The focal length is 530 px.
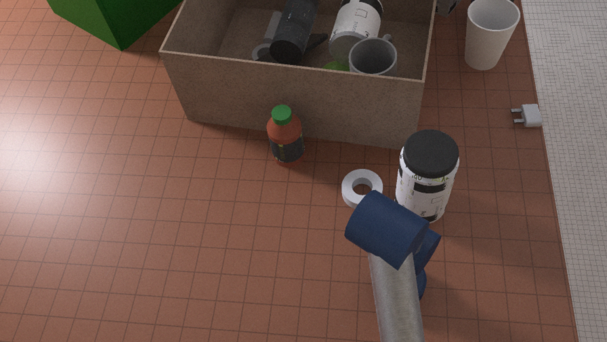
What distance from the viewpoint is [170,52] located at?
804 mm

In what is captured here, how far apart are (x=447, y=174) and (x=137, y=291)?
0.477 metres

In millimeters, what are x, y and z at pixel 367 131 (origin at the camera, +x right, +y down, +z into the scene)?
(104, -63, 858)

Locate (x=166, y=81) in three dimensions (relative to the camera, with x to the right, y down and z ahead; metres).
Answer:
(-0.260, -0.170, 1.006)

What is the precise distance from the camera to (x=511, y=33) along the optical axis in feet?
2.890

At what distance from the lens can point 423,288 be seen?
2.356ft

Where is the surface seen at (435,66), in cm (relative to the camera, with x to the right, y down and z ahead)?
(24.2, -19.0, 96.9)

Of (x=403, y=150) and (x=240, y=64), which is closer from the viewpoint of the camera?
(x=403, y=150)

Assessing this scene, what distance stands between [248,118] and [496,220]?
0.429 metres

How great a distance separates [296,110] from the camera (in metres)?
0.852

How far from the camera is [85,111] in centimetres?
98.2

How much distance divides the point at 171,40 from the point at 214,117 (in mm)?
153

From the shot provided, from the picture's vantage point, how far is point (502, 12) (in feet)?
3.001

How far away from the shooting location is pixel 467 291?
0.745m

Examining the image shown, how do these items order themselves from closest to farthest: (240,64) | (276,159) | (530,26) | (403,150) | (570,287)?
(403,150)
(240,64)
(276,159)
(570,287)
(530,26)

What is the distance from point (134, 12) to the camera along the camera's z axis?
103.3cm

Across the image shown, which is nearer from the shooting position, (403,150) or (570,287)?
(403,150)

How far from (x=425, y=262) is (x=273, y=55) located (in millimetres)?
439

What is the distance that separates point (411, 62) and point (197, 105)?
396mm

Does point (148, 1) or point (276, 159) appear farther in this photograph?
point (148, 1)

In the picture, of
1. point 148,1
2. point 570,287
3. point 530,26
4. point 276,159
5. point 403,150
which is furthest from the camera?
point 530,26

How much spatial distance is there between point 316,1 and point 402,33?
0.650 ft

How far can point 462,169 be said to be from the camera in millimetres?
849
